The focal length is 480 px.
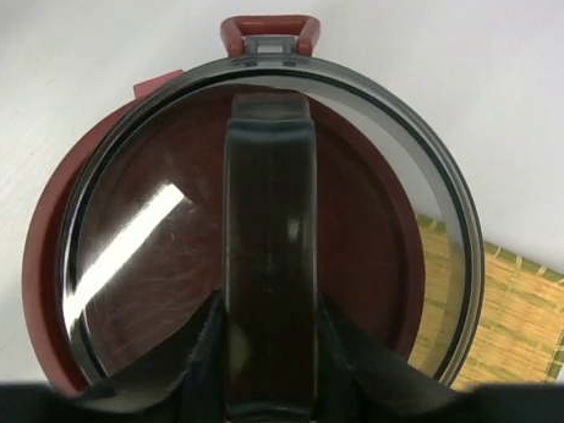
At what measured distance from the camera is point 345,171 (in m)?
0.17

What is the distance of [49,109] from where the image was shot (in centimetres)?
40.9

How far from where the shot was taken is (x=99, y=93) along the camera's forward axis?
41.2cm

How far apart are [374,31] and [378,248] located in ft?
1.02

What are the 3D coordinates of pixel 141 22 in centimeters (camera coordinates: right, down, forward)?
(-12.2, -16.3, 42.0)

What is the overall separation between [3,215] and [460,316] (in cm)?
37.7

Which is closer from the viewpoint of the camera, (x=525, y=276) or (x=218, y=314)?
(x=218, y=314)

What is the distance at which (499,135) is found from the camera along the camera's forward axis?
424mm

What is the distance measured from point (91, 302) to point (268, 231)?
0.263ft

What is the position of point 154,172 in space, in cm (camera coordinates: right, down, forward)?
(-4.4, -1.3, 16.5)

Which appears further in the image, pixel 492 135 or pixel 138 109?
pixel 492 135

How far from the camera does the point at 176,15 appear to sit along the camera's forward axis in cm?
42.2

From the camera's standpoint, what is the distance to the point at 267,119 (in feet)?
0.43

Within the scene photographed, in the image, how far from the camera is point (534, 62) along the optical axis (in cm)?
43.2

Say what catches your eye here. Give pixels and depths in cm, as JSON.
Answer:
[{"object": "red clip", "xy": [268, 28], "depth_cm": 18.4}]

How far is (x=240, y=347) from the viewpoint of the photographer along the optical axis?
120 millimetres

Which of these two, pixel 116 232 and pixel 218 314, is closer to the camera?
pixel 218 314

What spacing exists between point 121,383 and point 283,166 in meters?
0.07
